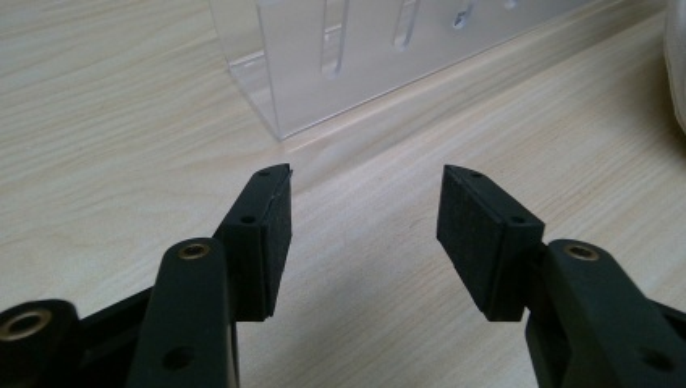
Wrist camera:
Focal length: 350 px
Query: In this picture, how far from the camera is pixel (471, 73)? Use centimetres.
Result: Approximately 20.2 centimetres
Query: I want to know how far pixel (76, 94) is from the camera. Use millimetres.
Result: Approximately 180 millimetres
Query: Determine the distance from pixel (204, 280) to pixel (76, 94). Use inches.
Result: Approximately 6.9 inches
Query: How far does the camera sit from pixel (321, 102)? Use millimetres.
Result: Approximately 164 millimetres
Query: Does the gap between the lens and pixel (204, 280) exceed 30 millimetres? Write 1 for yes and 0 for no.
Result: 1
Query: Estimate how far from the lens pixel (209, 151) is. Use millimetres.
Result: Approximately 164 millimetres
